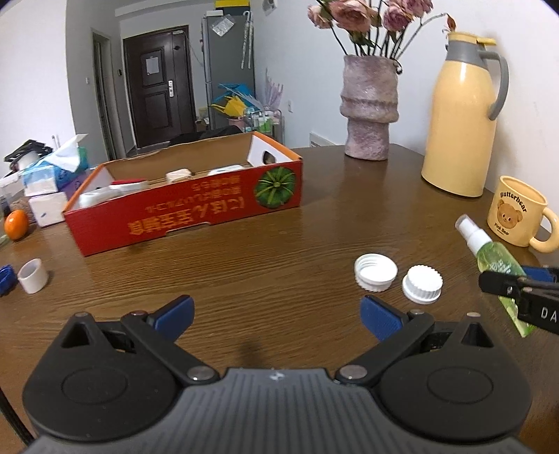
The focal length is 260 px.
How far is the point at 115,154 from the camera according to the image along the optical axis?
3123 millimetres

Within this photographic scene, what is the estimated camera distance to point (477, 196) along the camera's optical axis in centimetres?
39.8

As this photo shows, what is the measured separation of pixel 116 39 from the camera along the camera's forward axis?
274.9 centimetres

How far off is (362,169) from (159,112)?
15.007ft

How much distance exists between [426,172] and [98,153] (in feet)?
11.02

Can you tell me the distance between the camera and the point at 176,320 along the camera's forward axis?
0.372 feet

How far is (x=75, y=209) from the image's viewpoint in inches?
10.89

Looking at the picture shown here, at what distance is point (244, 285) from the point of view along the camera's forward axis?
0.815 feet

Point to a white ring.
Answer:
(33, 276)

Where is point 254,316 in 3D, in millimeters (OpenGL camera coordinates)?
(-21, -72, -216)

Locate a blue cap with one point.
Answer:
(5, 278)

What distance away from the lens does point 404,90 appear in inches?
27.90

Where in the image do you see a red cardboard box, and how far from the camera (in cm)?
(188, 210), 31.6 cm

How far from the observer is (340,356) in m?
0.18

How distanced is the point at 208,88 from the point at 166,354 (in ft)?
10.18

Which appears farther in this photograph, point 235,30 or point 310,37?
point 235,30

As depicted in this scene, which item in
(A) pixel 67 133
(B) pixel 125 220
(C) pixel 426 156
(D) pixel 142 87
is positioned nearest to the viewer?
(B) pixel 125 220

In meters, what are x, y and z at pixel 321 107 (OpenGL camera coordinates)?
(0.237, 0.697, -1.320)

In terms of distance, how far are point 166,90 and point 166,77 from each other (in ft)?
0.78

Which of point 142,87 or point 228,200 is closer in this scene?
point 228,200
